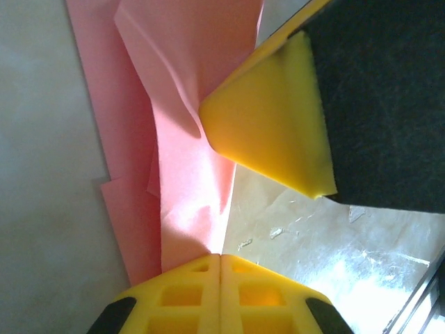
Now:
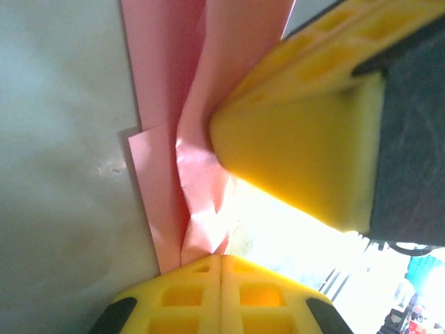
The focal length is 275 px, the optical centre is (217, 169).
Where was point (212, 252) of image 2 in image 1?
moved
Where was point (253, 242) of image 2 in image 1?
hidden
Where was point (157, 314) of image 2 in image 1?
on the gripper
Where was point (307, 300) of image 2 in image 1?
on the gripper
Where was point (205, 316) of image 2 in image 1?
on the gripper
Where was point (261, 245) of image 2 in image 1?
hidden
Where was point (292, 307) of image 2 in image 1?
on the gripper
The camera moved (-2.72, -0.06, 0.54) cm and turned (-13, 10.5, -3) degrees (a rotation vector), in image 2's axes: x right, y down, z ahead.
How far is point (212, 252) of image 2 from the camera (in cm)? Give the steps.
In image 1: it moved, so can't triangulate
Estimated depth: about 8.9 cm
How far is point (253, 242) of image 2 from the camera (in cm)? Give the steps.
In image 1: hidden, so can't triangulate
Estimated depth: about 11.0 cm
